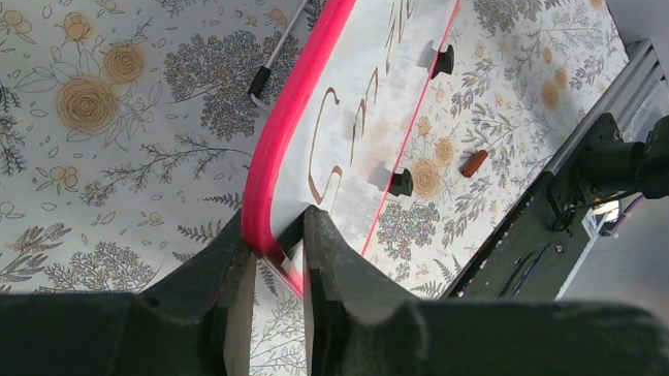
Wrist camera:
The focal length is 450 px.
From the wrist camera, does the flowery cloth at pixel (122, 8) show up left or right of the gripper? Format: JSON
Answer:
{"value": "left"}
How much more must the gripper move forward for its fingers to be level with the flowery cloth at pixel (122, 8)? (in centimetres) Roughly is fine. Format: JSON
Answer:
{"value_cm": 22}
